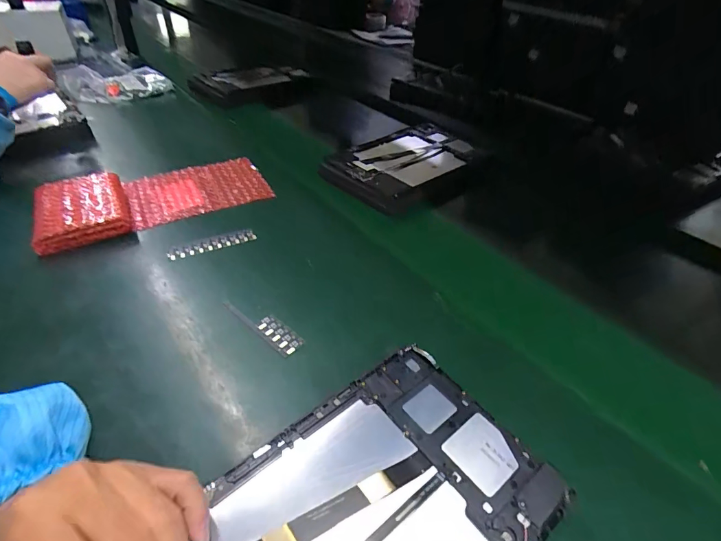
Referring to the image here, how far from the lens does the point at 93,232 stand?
45.4cm

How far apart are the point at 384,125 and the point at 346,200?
15.09 inches

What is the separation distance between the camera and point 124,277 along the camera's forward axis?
43.2cm

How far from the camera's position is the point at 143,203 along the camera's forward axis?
0.512m

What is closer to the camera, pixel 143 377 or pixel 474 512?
pixel 474 512

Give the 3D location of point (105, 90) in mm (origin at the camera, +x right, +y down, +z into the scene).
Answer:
(-500, -353, 782)

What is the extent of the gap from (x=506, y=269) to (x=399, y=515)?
333mm

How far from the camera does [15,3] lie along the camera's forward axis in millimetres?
916

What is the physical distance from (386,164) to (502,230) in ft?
1.810

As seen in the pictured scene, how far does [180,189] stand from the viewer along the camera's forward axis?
54.5 centimetres

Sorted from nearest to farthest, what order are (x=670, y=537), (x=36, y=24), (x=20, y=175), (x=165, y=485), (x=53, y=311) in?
(x=165, y=485)
(x=670, y=537)
(x=53, y=311)
(x=20, y=175)
(x=36, y=24)

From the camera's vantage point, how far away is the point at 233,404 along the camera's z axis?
1.107 feet

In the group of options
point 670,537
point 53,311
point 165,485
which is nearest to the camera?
point 165,485

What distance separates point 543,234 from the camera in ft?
3.448

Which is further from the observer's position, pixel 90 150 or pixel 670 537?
pixel 90 150

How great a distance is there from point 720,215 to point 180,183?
4.166 ft

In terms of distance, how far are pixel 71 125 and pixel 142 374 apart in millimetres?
516

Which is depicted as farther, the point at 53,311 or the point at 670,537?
the point at 53,311

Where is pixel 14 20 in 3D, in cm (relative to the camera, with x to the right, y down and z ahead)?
(-79.4, -57.3, 91.7)

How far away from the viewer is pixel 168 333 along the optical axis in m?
0.380

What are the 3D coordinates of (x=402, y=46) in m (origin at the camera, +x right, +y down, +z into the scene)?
(0.155, -0.835, 1.488)

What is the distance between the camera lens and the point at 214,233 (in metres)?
0.484

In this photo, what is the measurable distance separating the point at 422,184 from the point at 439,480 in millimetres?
392
